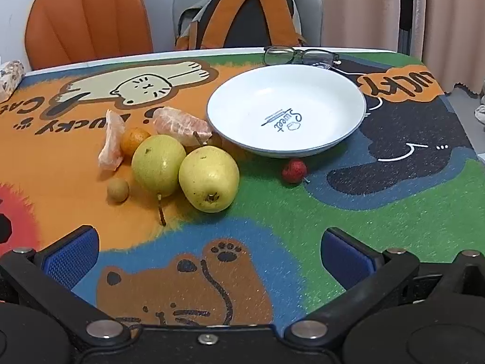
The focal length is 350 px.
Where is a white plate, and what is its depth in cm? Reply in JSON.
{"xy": [279, 109], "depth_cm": 48.1}
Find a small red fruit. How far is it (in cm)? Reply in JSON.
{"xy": [294, 171], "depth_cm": 36.2}
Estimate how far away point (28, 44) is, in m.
1.132
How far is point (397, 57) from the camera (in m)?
0.569
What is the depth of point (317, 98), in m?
0.477
